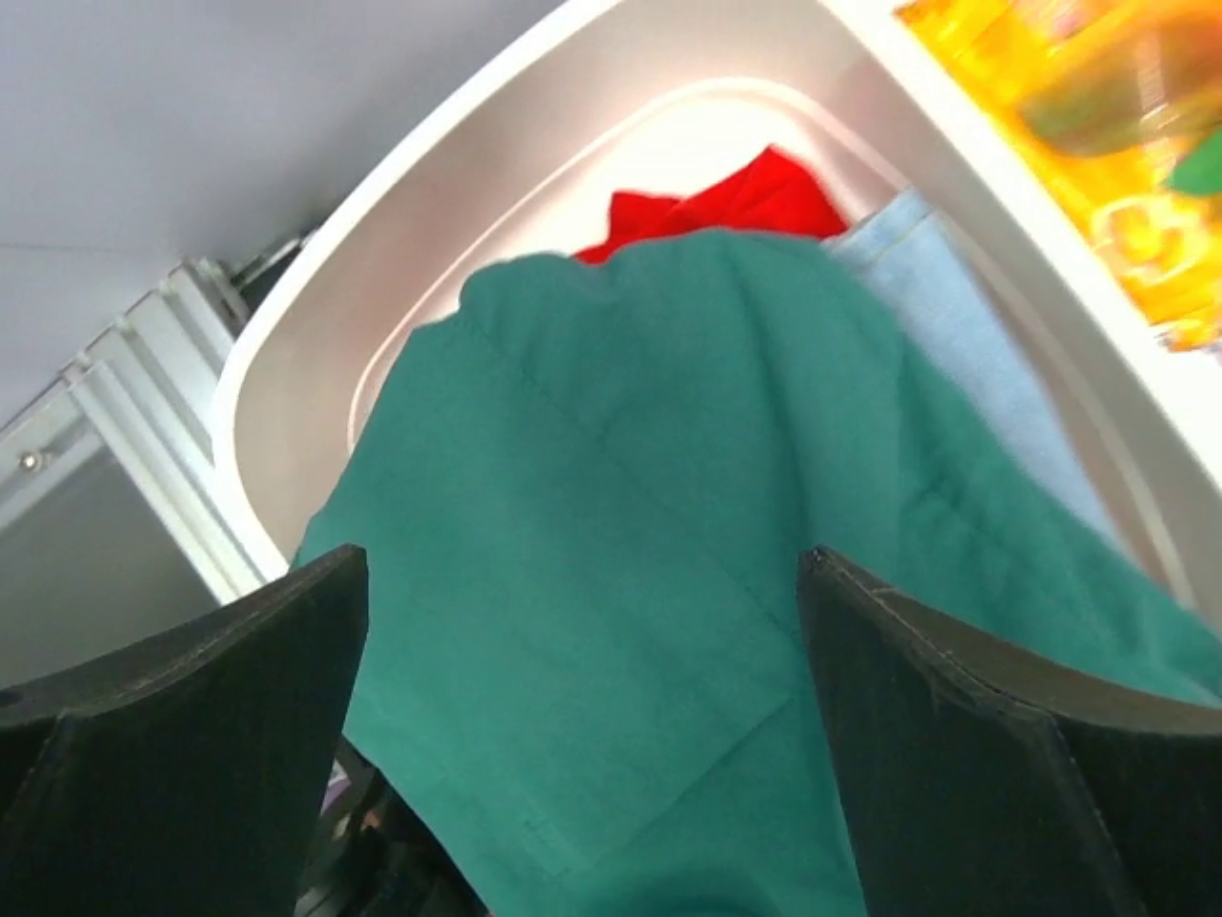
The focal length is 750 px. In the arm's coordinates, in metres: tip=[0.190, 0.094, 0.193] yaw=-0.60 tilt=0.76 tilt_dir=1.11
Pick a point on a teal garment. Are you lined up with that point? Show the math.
Teal garment: pixel (600, 463)
Where the gripper would land if lowered vertically: (631, 492)
Gap right in the image ≈ -0.010 m
Gap up in the image ≈ 0.010 m
Image right, in the arm's axes = (cos(yaw), sin(yaw)) = (cos(-0.60), sin(-0.60)) = (0.825, -0.565)
Image up, in the arm's axes = (-sin(yaw), cos(yaw)) = (0.565, 0.825)
Move = gap right * image right + gap up * image up = -0.010 * (0.825, -0.565) + 0.010 * (0.565, 0.825) = (-0.003, 0.014) m
Target = tip + move = (0.190, 0.094) + (-0.003, 0.014) = (0.187, 0.108) m
Distance to move = sqrt((-0.003)^2 + 0.014^2) = 0.014 m
Lined up (within 0.02 m)? 0.014 < 0.02, so yes
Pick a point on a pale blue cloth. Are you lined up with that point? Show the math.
Pale blue cloth: pixel (902, 253)
Where the gripper would land if lowered vertically: (631, 492)
Gap right in the image ≈ 0.083 m
Gap up in the image ≈ 0.075 m
Image right, in the arm's axes = (cos(yaw), sin(yaw)) = (cos(-0.60), sin(-0.60)) = (0.825, -0.565)
Image up, in the arm's axes = (-sin(yaw), cos(yaw)) = (0.565, 0.825)
Move = gap right * image right + gap up * image up = 0.083 * (0.825, -0.565) + 0.075 * (0.565, 0.825) = (0.111, 0.015) m
Target = tip + move = (0.190, 0.094) + (0.111, 0.015) = (0.301, 0.109) m
Distance to move = sqrt(0.111^2 + 0.015^2) = 0.112 m
Lined up (within 0.02 m)? 0.112 >= 0.02, so no
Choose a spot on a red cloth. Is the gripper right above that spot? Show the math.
Red cloth: pixel (770, 195)
Where the gripper would land if lowered vertically: (631, 492)
Gap right in the image ≈ 0.045 m
Gap up in the image ≈ 0.103 m
Image right, in the arm's axes = (cos(yaw), sin(yaw)) = (cos(-0.60), sin(-0.60)) = (0.825, -0.565)
Image up, in the arm's axes = (-sin(yaw), cos(yaw)) = (0.565, 0.825)
Move = gap right * image right + gap up * image up = 0.045 * (0.825, -0.565) + 0.103 * (0.565, 0.825) = (0.095, 0.060) m
Target = tip + move = (0.190, 0.094) + (0.095, 0.060) = (0.285, 0.154) m
Distance to move = sqrt(0.095^2 + 0.060^2) = 0.112 m
Lined up (within 0.02 m)? 0.112 >= 0.02, so no
